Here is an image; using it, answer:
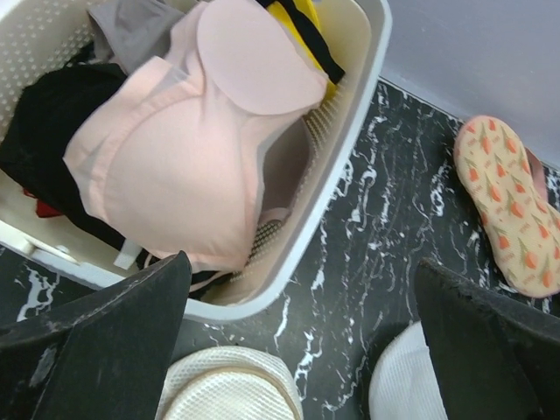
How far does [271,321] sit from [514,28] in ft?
1.721

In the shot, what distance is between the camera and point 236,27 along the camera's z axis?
321 mm

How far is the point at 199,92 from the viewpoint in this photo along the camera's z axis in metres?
0.286

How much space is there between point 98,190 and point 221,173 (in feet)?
0.290

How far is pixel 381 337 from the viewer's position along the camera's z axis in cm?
48.1

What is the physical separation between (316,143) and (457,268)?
13.13 inches

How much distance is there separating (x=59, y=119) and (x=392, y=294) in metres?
0.424

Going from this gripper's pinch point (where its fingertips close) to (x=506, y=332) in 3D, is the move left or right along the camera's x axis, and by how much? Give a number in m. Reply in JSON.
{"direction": "right", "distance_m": 0.039}

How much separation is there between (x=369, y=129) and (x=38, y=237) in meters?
0.448

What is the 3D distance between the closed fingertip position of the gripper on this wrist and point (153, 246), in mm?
177

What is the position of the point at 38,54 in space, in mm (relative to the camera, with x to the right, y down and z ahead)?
(-198, -128, 322)

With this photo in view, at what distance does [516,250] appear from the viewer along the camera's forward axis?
1.834 feet

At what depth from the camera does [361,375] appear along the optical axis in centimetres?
45.6

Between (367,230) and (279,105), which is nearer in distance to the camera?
(279,105)

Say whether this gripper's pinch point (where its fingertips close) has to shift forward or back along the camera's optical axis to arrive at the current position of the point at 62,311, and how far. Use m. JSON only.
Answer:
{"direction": "back", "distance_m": 0.057}

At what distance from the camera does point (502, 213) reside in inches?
22.63

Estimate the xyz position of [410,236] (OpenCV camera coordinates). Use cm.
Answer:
(19.3, 4.0, 54.6)

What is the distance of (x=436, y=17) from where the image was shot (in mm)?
532

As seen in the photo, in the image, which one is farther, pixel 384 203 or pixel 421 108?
pixel 421 108

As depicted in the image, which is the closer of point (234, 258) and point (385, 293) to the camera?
point (234, 258)

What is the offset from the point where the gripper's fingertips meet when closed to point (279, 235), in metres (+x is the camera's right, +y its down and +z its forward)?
(-0.008, 0.000, 0.153)

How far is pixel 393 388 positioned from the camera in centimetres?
41.7

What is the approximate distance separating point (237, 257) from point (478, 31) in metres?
0.495

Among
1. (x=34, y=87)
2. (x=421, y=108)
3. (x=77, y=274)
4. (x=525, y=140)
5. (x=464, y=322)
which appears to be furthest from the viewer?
(x=525, y=140)

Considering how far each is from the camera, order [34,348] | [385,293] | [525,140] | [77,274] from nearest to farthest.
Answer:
1. [34,348]
2. [77,274]
3. [385,293]
4. [525,140]

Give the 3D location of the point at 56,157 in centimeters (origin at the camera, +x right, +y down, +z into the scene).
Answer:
(-16.8, -4.0, 29.5)

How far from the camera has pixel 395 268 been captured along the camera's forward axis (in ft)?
1.708
